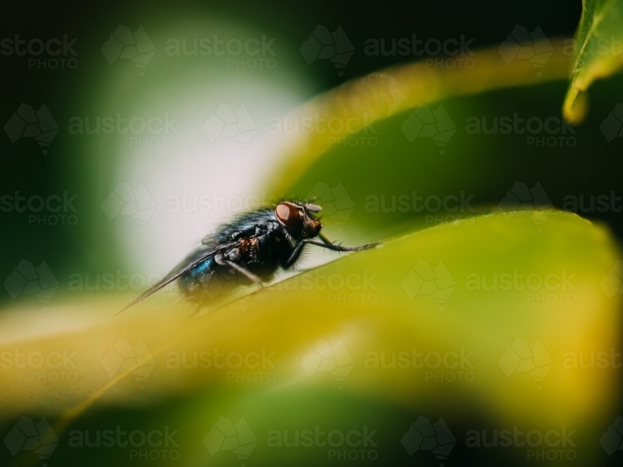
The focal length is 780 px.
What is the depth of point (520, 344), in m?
0.028
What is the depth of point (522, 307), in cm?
2.8
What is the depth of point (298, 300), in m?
0.028
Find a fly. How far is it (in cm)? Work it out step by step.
Position in the image: (250, 250)
Opposite edges: (119, 312), (378, 243)
Size in pixels = sqrt((378 - 119)^2 + (312 - 243)^2) = 268 px
True size ≈ 1.4 cm
Depth = focal length * true size / size in pixels = 780 * 1.4 / 268 = 4.1 cm
